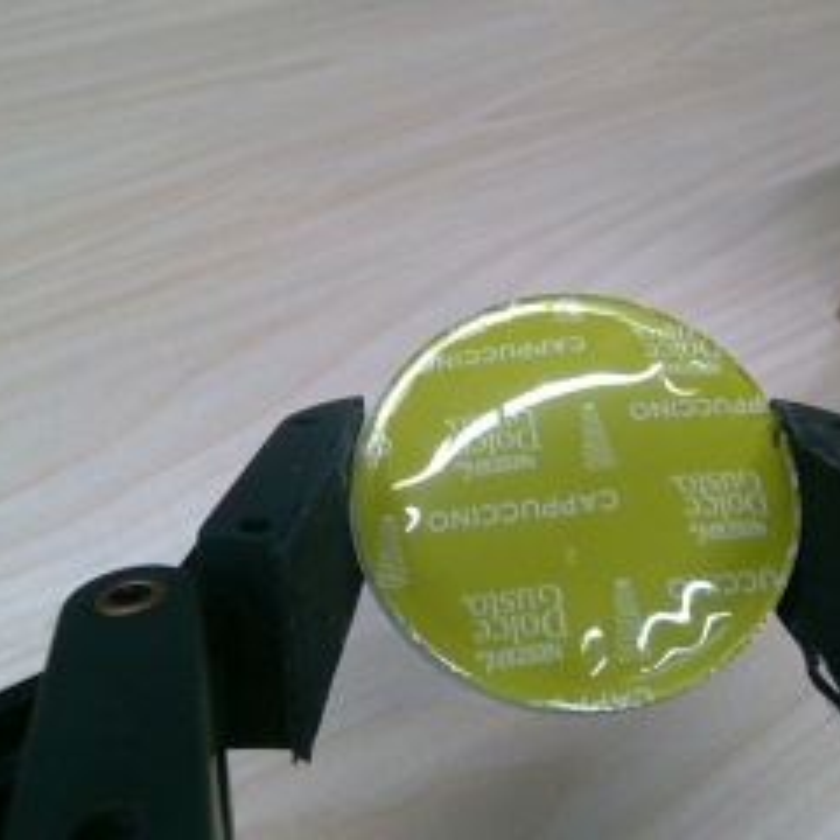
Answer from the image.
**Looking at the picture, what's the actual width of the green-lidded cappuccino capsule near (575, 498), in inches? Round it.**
2

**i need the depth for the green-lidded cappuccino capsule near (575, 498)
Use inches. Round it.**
3

